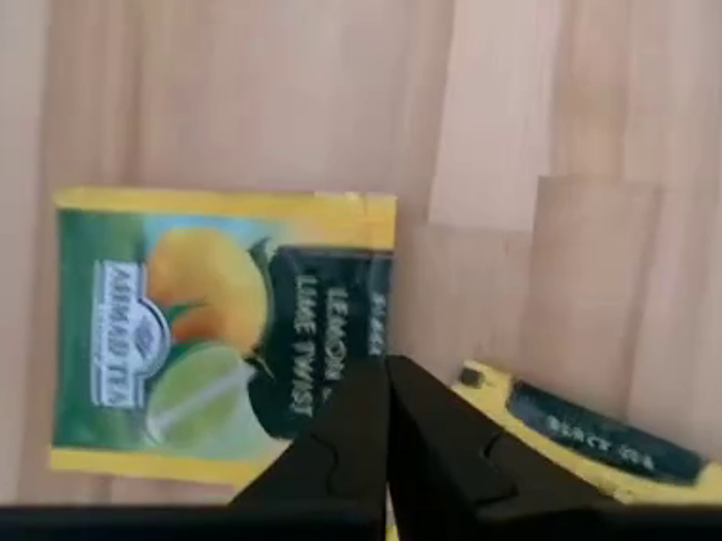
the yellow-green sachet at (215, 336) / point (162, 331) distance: 0.5 inches
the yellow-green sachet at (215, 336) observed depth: 5.2 inches
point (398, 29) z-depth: 5.2 inches
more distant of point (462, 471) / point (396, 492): Point (396, 492)
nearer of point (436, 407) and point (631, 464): Point (436, 407)
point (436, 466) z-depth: 2.8 inches
